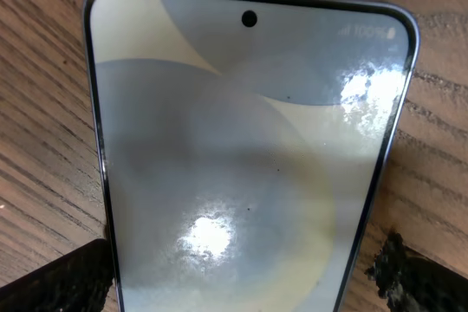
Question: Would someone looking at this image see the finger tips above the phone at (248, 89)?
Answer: no

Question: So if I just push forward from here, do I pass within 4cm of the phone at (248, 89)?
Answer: no

